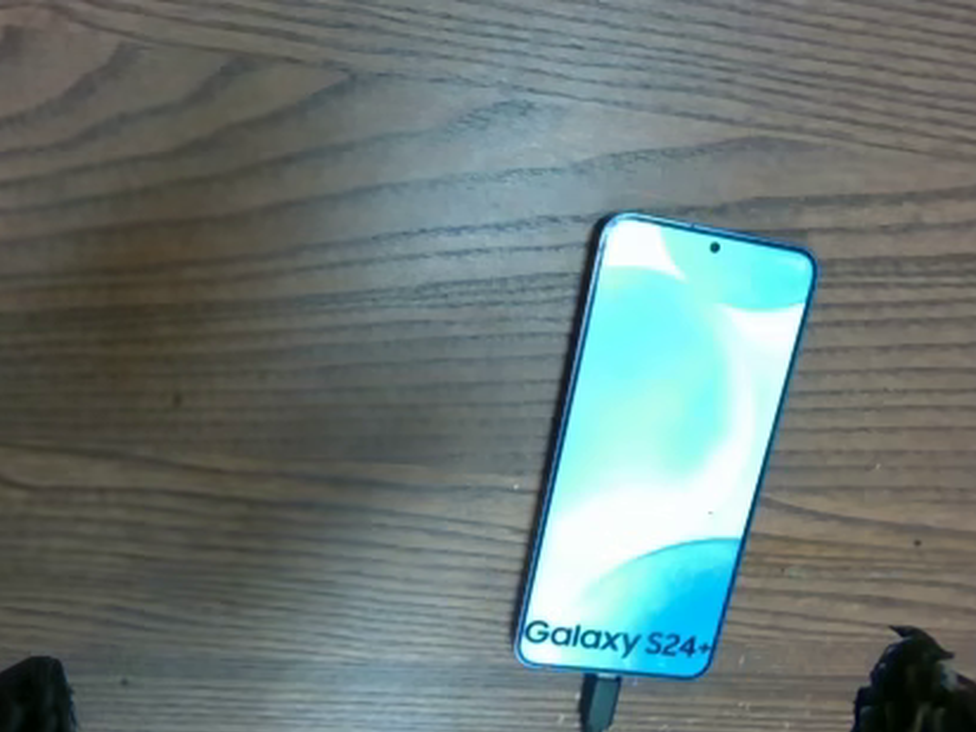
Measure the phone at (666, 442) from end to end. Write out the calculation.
Physical size ≈ 15.7 cm
Edges: (616, 674), (713, 229)
Size in pixels = sqrt((713 - 616)^2 + (674 - 229)^2) = 455 px
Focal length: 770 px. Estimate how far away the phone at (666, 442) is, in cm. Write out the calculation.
Distance = focal length * physical size / size in pixels = 770 * 15.7 / 455 = 26.6 cm
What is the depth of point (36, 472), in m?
0.242
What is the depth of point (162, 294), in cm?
23.4
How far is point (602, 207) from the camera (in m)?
0.245
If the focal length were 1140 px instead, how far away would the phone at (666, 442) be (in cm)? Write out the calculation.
Distance = focal length * physical size / size in pixels = 1140 * 15.7 / 455 = 39.3 cm
